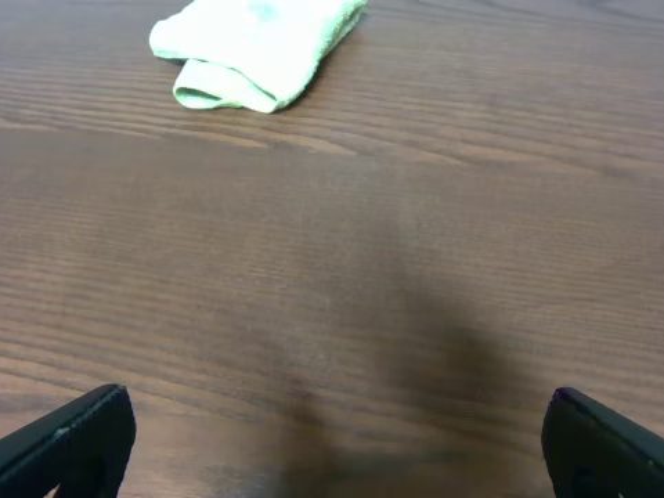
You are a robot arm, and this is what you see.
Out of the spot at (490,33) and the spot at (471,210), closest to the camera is the spot at (471,210).
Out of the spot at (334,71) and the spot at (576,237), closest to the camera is the spot at (576,237).
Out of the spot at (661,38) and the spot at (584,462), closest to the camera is the spot at (584,462).
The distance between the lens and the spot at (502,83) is 0.35 m.
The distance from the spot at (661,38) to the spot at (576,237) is 0.27 m.
